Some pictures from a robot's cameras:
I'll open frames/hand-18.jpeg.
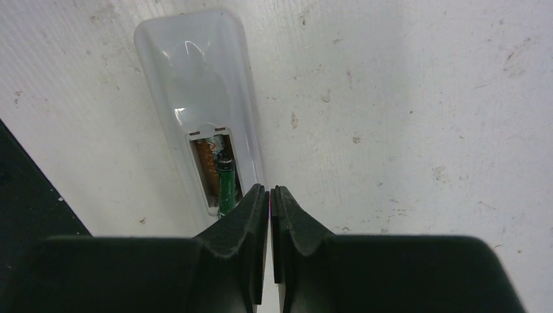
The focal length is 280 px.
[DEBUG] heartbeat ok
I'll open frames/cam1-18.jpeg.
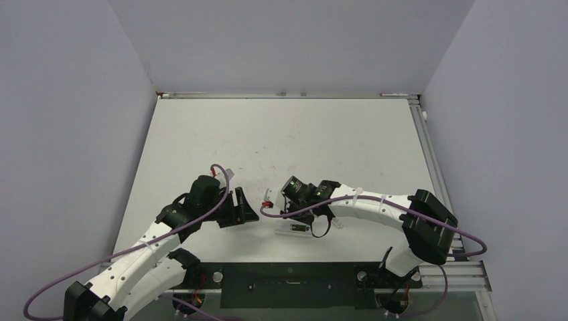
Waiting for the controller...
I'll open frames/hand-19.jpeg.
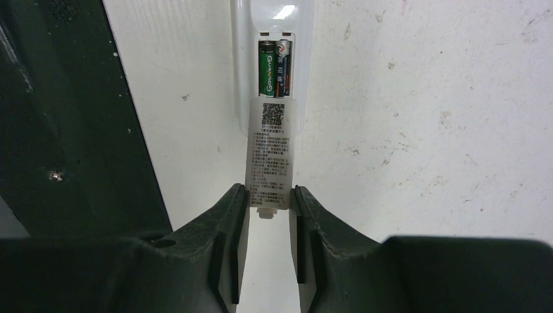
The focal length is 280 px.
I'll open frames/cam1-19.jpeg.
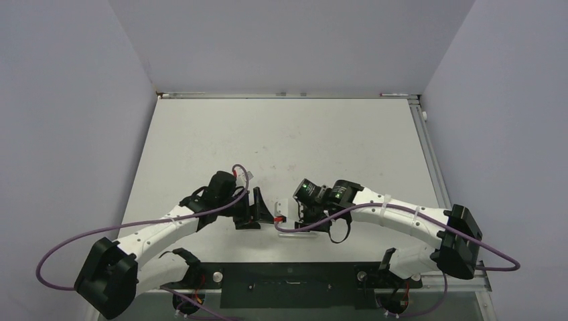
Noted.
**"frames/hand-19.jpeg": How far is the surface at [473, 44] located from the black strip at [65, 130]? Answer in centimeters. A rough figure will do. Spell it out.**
Thirty-one centimetres.

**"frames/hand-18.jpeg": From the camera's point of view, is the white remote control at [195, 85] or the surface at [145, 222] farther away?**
The surface at [145, 222].

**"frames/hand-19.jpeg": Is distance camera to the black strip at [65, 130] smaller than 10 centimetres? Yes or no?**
No.

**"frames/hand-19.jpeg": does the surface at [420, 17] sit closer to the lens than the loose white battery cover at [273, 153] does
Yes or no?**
No.

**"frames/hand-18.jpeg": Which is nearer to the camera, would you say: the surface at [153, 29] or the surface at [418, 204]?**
The surface at [153, 29].

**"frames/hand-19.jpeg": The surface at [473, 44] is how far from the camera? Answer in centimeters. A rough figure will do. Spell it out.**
Twenty-one centimetres.

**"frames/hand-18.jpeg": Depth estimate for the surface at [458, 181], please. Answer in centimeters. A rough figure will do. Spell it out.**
Twenty-two centimetres.

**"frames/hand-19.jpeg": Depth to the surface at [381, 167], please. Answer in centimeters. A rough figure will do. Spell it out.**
Twenty-seven centimetres.

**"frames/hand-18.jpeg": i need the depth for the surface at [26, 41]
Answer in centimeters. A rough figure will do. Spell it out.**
Fourteen centimetres.

